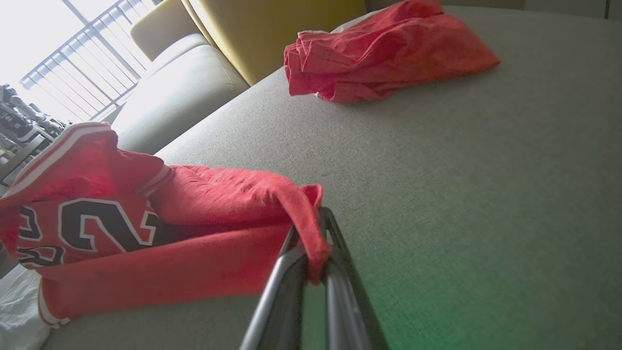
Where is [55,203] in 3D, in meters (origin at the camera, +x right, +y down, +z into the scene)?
(-0.171, 0.006, 0.153)

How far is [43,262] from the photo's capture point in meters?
0.16

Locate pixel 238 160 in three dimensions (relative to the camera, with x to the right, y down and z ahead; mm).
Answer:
(-77, -36, 252)

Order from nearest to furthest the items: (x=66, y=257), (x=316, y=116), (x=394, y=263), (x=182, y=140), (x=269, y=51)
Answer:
(x=394, y=263)
(x=66, y=257)
(x=316, y=116)
(x=182, y=140)
(x=269, y=51)

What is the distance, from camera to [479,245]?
4.83 inches

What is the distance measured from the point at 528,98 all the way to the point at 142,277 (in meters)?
0.28

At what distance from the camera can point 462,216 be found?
0.437 ft

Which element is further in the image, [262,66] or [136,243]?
[262,66]

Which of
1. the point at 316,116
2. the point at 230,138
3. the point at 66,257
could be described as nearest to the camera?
the point at 66,257

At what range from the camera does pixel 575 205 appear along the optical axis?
11.5 cm

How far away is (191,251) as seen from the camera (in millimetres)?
135

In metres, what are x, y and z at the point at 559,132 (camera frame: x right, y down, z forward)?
(0.148, -0.037, 0.137)

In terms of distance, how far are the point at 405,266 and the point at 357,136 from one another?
0.372 feet

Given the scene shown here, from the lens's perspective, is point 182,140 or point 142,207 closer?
point 142,207

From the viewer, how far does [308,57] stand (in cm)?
18.8

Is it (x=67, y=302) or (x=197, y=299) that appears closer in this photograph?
(x=197, y=299)

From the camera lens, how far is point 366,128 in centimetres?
20.3

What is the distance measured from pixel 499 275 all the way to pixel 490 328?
0.081ft

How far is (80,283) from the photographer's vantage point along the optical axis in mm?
164

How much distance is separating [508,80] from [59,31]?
14.307ft

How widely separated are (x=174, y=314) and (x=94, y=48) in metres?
4.18

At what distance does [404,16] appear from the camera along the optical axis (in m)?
0.23

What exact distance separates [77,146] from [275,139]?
0.15 metres
